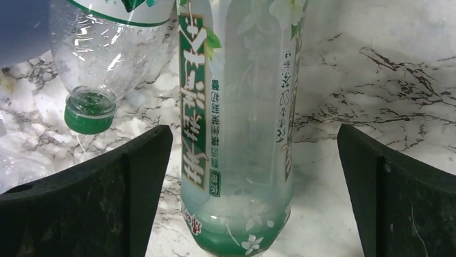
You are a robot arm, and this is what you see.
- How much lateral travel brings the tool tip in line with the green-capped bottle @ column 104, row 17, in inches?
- 3.0 in to the left
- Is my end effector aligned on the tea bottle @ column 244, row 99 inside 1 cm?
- no
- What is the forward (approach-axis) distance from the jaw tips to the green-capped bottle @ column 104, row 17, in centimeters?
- around 4.8 cm
